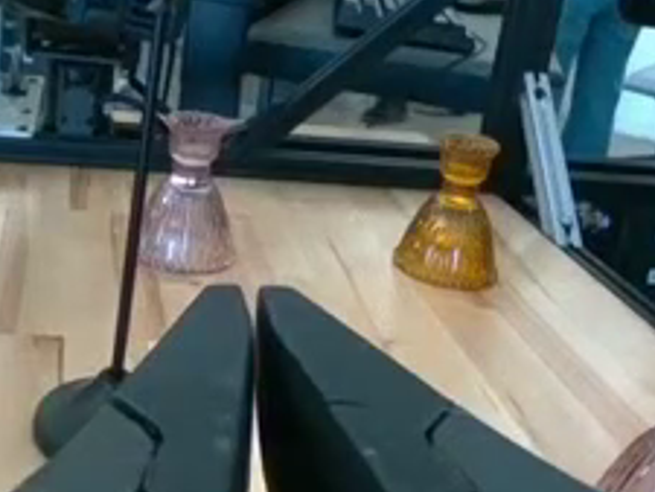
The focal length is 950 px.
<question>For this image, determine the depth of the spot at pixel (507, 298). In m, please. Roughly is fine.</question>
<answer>0.63 m</answer>
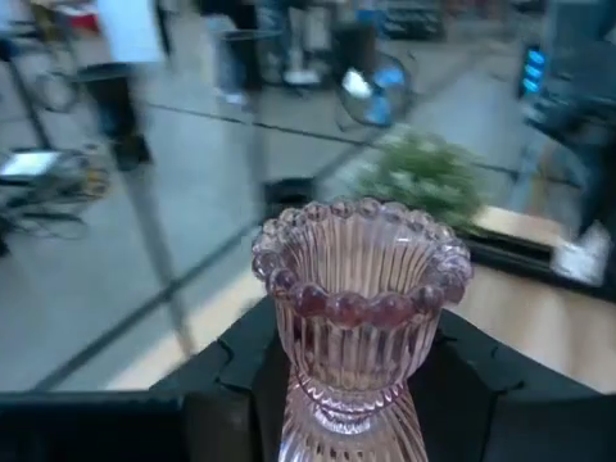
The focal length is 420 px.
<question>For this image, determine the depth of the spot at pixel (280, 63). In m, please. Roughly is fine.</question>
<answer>4.30 m</answer>
